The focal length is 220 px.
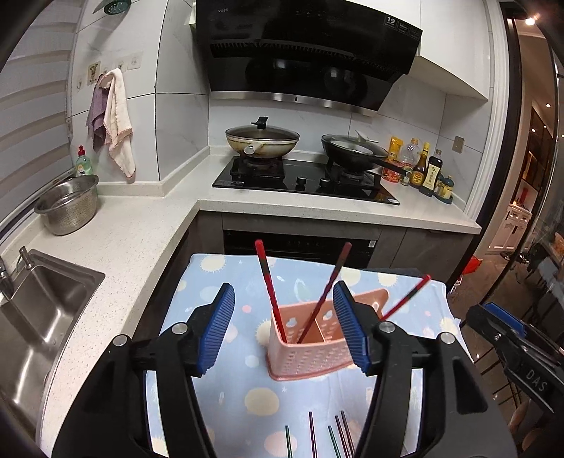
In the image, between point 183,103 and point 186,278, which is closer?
point 186,278

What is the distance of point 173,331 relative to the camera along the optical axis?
0.07 metres

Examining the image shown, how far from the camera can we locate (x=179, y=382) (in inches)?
1.90

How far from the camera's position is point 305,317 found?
0.29 meters

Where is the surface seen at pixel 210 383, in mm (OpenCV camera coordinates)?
(-117, 253, 275)

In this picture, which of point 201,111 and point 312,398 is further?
point 201,111

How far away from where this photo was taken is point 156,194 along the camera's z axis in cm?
65.5

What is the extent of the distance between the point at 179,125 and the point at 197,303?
0.68m

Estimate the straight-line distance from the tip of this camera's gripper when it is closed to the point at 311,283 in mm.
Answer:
384

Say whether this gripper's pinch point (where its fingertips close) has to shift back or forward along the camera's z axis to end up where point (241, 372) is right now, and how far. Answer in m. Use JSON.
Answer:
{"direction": "forward", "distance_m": 0.172}

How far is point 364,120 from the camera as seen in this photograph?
1070 mm

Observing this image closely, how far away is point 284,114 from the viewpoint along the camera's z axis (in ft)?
3.48

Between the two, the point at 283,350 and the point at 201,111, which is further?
the point at 201,111

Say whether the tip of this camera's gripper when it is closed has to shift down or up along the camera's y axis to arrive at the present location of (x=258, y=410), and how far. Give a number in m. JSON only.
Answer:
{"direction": "down", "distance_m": 0.248}

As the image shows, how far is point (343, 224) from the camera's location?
755 mm

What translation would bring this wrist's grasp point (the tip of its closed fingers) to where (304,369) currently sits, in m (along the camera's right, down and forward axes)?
(0.034, 0.183, 0.153)

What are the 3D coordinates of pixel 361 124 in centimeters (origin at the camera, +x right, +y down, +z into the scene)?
(45.3, -59.5, 108.7)

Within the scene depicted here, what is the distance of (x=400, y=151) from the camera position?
3.696ft

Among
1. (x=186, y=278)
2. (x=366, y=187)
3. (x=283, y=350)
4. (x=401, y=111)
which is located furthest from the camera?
(x=401, y=111)

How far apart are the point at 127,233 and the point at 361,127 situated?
1223mm

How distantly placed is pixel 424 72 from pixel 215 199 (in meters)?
1.18

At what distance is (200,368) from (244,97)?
116.6 centimetres

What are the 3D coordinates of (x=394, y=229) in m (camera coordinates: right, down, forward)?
(0.443, 0.004, 0.776)

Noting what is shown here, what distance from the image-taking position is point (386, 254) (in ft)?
2.78

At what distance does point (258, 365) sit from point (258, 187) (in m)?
0.61

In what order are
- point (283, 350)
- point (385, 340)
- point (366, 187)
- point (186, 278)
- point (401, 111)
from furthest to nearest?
point (401, 111) > point (366, 187) > point (186, 278) > point (283, 350) > point (385, 340)

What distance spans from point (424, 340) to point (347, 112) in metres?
1.24
